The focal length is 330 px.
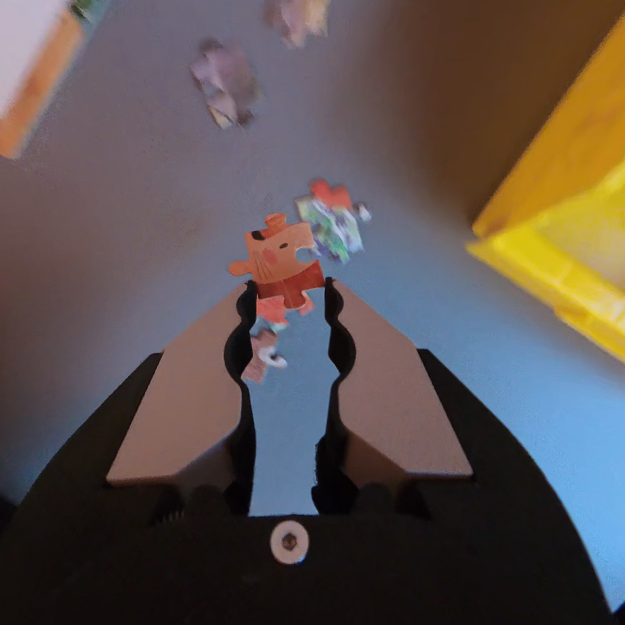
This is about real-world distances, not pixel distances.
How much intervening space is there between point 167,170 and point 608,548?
0.378 m

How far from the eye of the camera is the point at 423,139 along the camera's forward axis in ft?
0.642

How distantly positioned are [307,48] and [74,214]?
16.8 centimetres

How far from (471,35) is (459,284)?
0.454ft

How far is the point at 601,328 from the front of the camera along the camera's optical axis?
0.170 m

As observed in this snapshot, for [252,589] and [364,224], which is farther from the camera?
[364,224]

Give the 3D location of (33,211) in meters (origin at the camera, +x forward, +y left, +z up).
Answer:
(0.190, 0.169, 0.062)

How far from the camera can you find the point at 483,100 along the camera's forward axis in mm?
194

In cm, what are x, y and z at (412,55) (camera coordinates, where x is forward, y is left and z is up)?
(19.0, -5.6, 14.5)

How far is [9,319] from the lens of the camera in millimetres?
198

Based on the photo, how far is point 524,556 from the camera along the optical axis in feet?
0.176

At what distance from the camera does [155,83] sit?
0.185m

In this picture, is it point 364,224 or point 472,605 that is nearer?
point 472,605

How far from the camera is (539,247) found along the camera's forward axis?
0.155m

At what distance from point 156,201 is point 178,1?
0.358ft

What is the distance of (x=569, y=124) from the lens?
0.533 feet

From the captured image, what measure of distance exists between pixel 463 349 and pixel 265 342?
0.125m

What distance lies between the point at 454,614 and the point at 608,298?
170mm

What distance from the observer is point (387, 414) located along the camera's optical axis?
76mm

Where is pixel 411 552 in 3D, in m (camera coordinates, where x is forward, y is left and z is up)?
(0.050, -0.014, -0.036)
